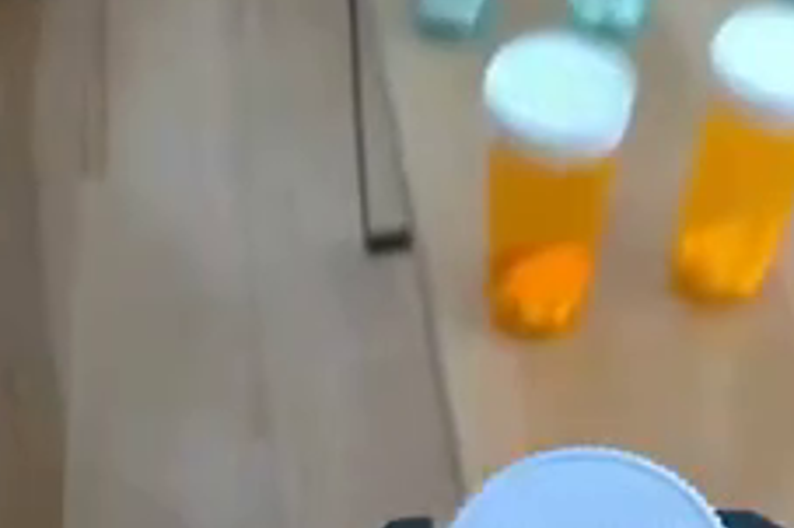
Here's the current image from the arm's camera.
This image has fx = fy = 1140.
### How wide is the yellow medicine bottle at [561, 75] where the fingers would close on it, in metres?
0.023 metres.

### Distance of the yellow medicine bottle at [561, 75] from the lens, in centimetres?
19.9 centimetres.

